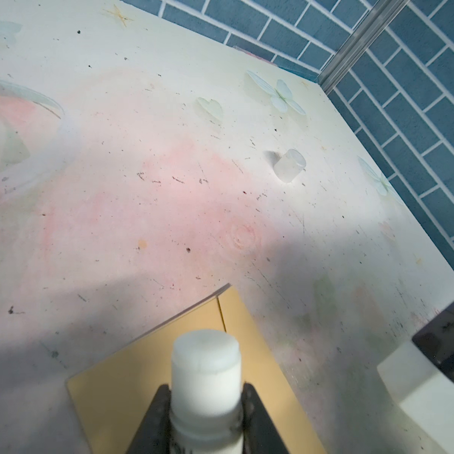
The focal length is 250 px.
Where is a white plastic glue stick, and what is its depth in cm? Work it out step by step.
Position in the image: (204, 356)
Edges: (171, 391), (241, 391)
Size in pixels = 241 - 171 = 70 px
Physical size ~ 2.1 cm
Depth = focal length * physical size / size in pixels = 250 * 2.1 / 70 = 7.5 cm
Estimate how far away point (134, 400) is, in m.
0.12
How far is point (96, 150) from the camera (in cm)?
18.1
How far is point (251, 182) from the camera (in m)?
0.26
